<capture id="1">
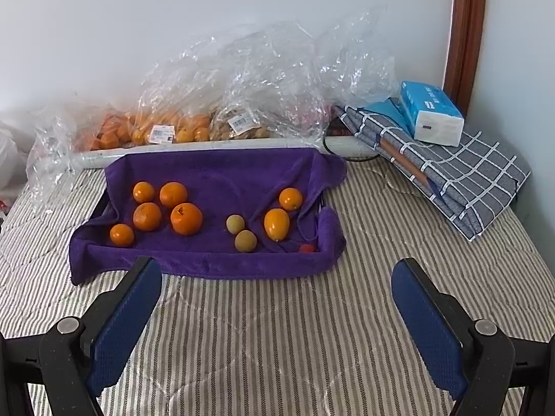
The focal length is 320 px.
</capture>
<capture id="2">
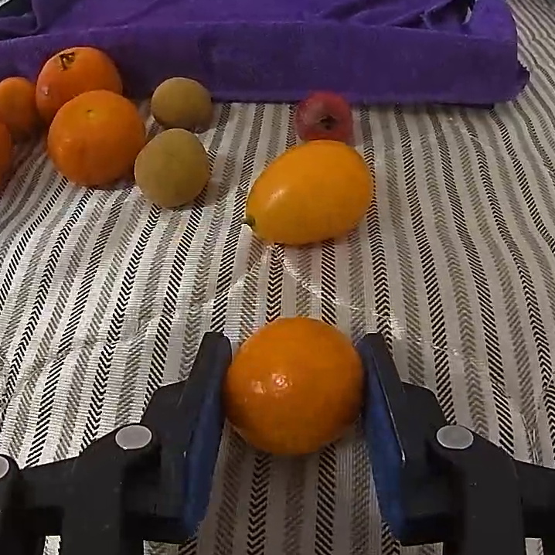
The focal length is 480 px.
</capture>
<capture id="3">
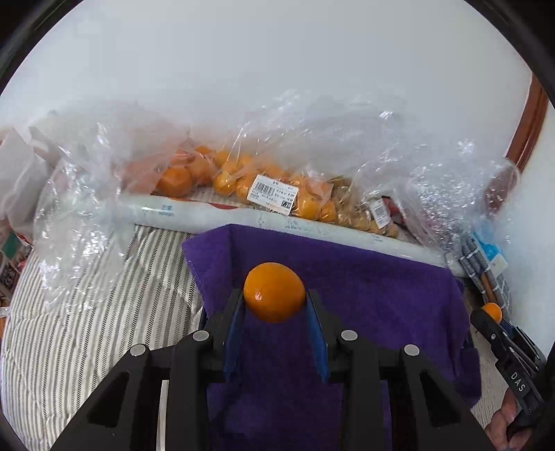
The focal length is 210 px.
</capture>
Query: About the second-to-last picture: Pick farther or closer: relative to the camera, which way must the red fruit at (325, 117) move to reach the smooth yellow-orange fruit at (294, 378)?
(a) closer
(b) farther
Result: a
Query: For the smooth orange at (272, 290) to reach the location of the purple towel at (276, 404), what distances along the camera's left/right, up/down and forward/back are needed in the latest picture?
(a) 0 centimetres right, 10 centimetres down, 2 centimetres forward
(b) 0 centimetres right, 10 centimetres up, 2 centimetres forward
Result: a
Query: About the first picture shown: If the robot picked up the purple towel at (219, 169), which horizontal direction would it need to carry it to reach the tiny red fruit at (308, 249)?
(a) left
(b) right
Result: b
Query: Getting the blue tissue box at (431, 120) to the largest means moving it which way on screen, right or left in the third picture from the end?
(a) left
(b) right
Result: a
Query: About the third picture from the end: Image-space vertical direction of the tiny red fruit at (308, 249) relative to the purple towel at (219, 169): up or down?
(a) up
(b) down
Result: b
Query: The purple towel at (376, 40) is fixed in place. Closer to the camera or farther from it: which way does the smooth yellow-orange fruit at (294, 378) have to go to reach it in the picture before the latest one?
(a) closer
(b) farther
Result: b
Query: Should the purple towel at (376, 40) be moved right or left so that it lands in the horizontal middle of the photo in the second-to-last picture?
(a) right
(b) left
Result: b
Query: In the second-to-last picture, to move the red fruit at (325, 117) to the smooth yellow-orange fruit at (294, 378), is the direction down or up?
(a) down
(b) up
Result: a
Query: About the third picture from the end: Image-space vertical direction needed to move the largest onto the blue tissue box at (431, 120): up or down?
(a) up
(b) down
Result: a
